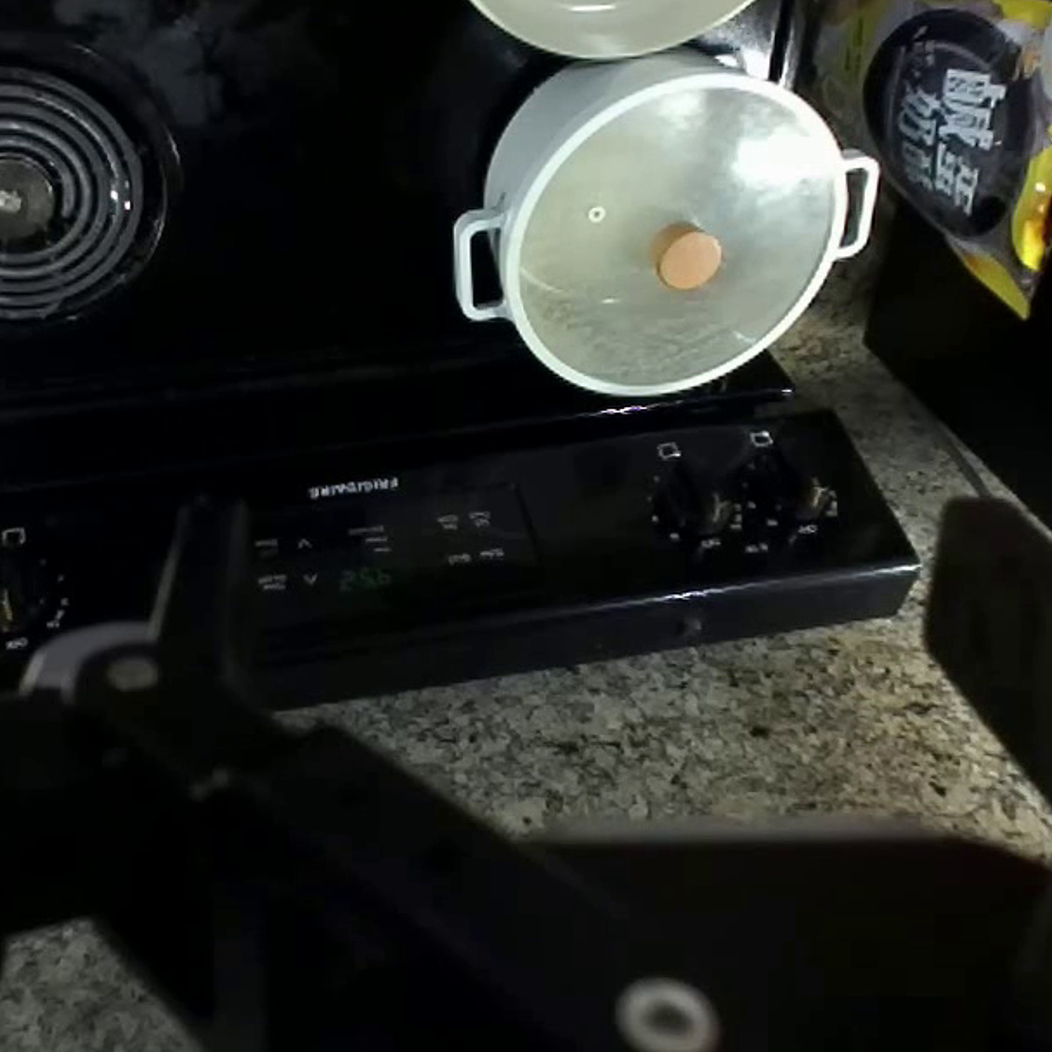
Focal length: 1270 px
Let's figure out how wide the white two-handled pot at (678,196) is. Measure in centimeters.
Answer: 24.1 cm
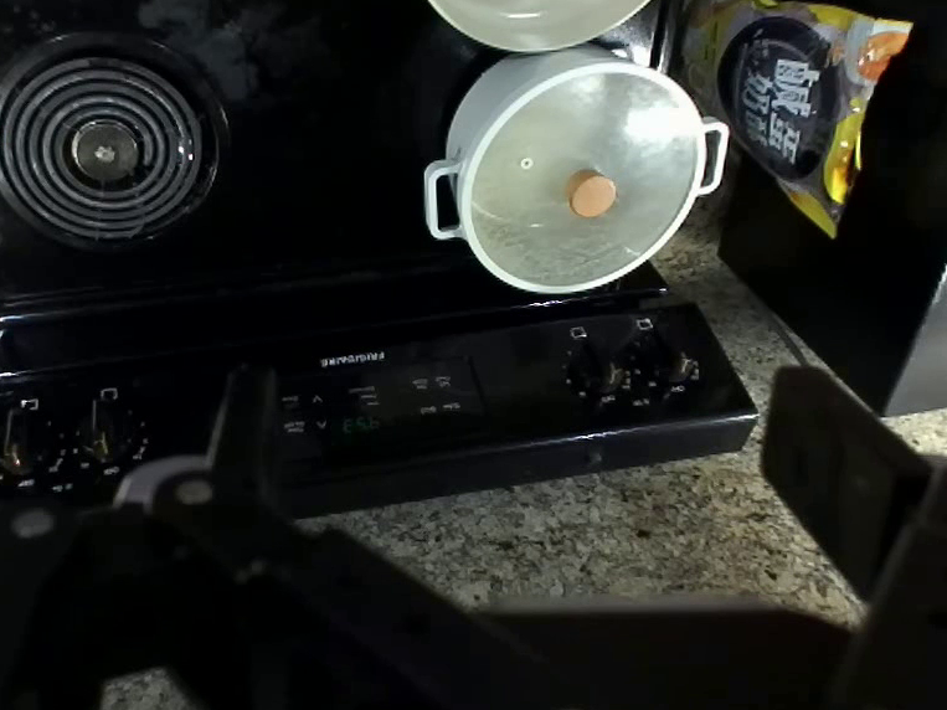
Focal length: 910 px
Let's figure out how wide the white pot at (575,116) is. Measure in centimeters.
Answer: 24.0 cm
